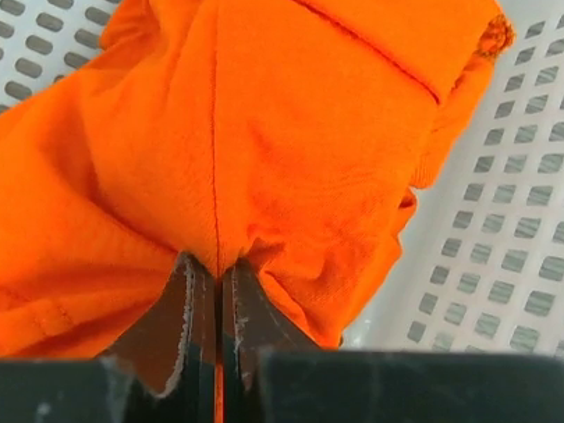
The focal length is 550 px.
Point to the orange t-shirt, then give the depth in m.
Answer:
[243,113], 0.136 m

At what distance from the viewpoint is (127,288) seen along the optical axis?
0.148m

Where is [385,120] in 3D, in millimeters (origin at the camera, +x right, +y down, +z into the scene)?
(26, -23, 143)

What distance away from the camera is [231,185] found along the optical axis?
5.33 inches

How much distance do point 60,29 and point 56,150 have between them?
0.066m

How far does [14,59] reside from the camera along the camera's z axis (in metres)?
0.193

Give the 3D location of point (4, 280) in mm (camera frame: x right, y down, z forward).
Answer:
(-79, 20, 149)

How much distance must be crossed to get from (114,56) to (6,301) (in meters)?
0.082

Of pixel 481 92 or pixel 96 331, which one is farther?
pixel 481 92

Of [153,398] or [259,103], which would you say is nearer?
[153,398]

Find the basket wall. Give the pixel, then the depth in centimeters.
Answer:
[561, 224], 15.4 centimeters

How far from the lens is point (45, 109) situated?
15.8 cm

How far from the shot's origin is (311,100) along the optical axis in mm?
139

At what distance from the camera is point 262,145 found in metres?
0.137

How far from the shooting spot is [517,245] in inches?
6.50

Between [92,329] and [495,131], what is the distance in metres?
0.146

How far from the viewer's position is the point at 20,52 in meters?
0.194

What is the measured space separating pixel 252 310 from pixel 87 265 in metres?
0.068

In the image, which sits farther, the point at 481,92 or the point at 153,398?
the point at 481,92
